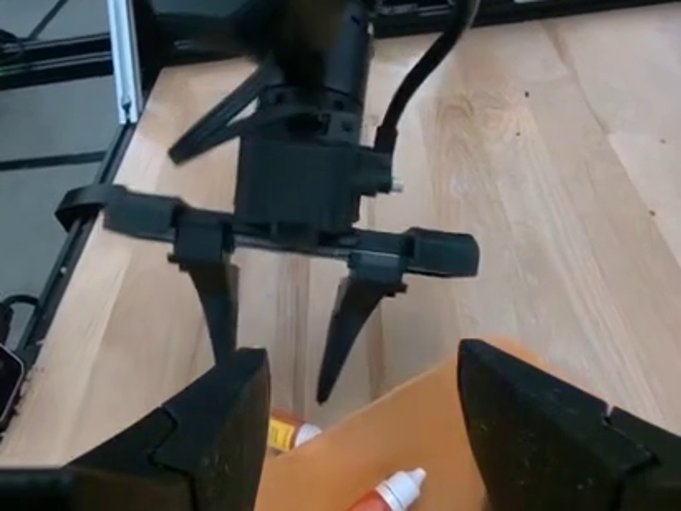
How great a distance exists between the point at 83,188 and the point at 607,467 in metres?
0.47

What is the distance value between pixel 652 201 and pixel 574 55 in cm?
20.5

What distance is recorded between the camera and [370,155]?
0.765 ft

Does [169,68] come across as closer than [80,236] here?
No

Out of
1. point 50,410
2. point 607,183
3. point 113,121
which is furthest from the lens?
point 113,121

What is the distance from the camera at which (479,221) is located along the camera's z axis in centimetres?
38.2

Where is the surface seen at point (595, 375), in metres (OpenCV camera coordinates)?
(0.137, 0.065, 0.293)

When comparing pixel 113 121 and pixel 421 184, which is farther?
pixel 113 121

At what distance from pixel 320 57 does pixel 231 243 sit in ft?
0.30

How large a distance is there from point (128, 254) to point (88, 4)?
2.89 meters

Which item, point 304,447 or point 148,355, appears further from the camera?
point 148,355

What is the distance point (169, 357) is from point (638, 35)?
515mm

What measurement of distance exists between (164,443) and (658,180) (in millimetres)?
417

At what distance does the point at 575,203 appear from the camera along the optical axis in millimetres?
384

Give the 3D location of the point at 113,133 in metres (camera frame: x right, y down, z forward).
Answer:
(-0.227, -0.121, 0.526)

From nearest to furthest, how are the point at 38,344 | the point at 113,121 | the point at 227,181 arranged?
the point at 38,344 → the point at 227,181 → the point at 113,121

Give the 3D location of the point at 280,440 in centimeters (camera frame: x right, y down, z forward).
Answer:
(-3.1, 9.4, 27.0)

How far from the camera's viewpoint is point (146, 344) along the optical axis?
34.0 centimetres

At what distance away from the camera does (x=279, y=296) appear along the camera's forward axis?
13.99 inches

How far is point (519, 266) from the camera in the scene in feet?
1.15

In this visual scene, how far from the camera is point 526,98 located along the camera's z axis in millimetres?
478

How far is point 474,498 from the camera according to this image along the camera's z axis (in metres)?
0.25

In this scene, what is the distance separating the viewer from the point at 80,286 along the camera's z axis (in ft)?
1.26
